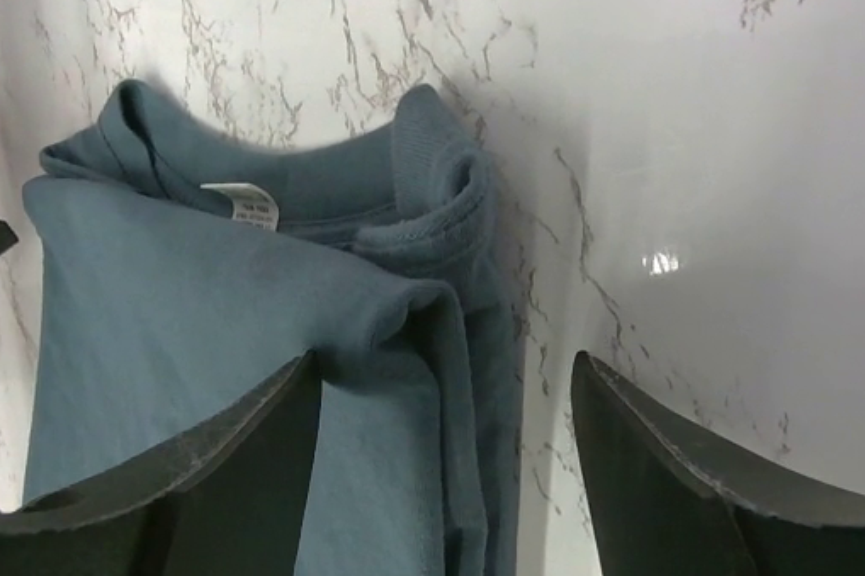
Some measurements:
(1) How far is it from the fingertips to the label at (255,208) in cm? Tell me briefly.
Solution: 10.1 cm in a straight line.
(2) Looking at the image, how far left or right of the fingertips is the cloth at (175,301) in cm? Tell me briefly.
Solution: From here, 8.1 cm to the left.
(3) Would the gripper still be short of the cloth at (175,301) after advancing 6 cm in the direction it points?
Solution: Nope
